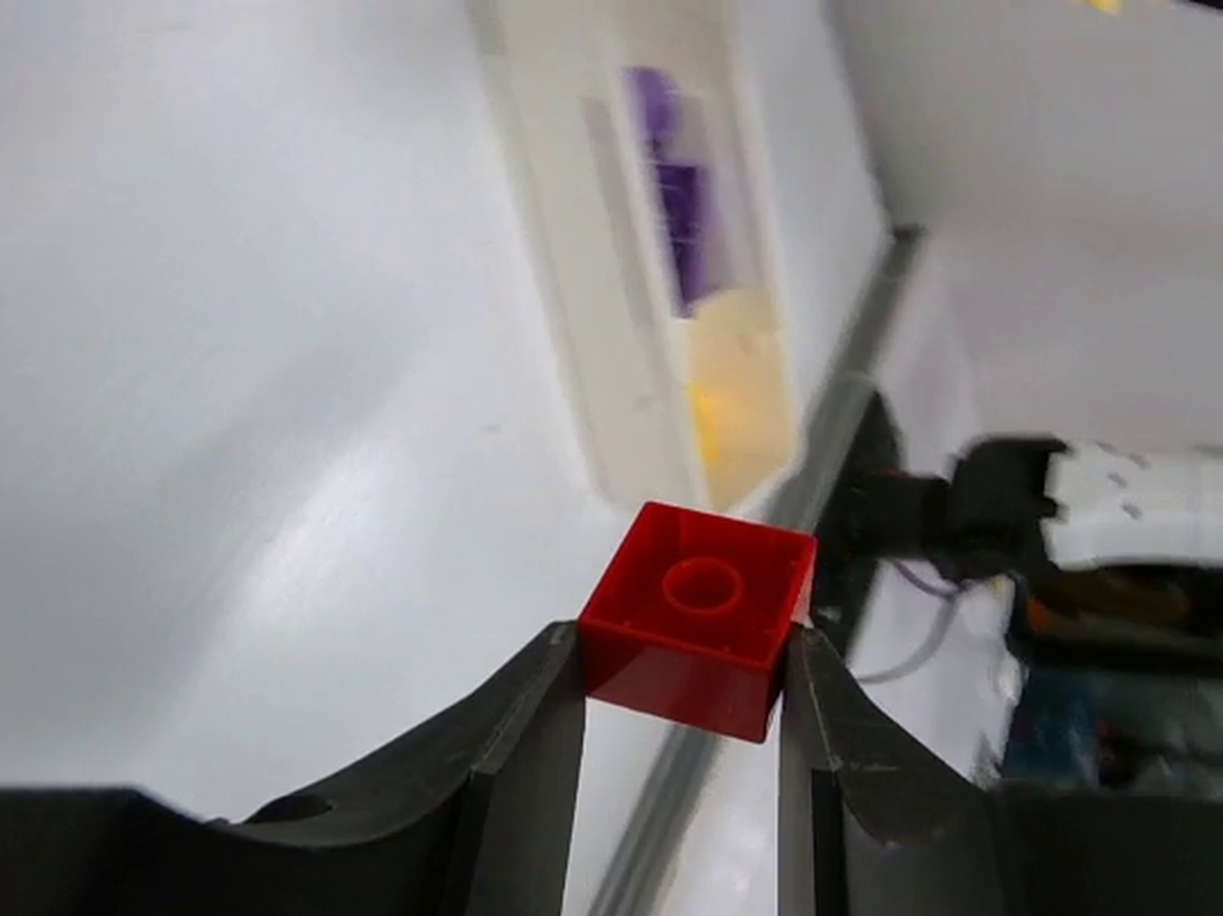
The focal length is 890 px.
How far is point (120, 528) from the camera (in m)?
0.238
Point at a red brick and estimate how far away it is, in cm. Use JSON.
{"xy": [701, 616], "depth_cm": 13.6}
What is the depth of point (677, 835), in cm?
47.1
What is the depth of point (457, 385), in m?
0.334
